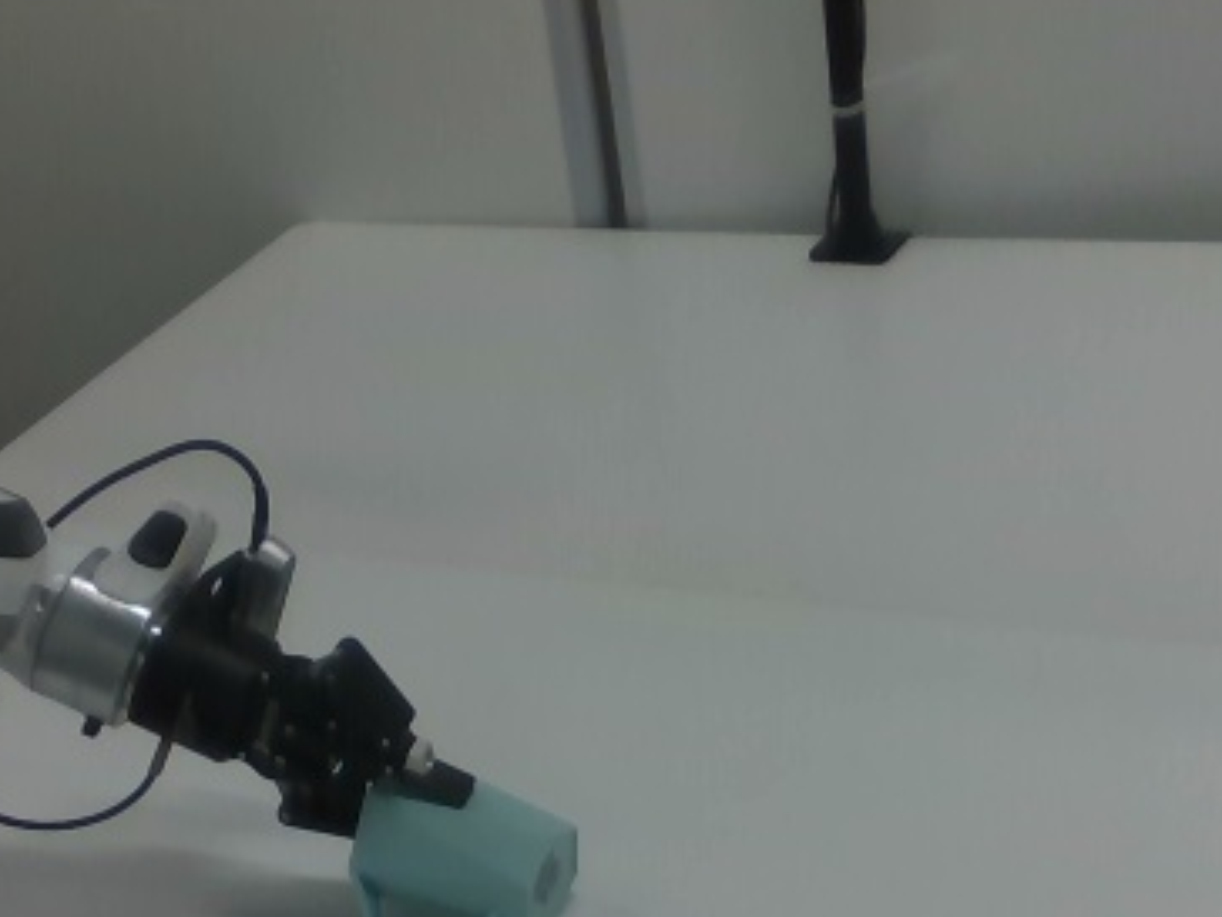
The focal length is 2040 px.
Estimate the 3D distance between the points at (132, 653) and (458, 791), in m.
0.19
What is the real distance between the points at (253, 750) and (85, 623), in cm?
11.6
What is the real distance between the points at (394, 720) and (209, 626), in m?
0.11
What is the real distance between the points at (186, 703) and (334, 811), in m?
0.11
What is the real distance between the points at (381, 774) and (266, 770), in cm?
6.6
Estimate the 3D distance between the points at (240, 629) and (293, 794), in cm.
9.9
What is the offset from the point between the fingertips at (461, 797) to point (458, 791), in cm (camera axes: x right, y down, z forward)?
-0.1, -0.4, -1.1
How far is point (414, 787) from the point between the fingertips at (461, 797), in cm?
2.6
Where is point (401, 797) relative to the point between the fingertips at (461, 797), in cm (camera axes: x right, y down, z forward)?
-3.3, 0.0, -0.2
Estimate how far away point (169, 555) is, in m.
1.08
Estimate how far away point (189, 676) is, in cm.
107.0
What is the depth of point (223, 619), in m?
1.10
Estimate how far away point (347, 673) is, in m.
1.06
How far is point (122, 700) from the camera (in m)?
1.09
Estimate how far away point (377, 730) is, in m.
1.07
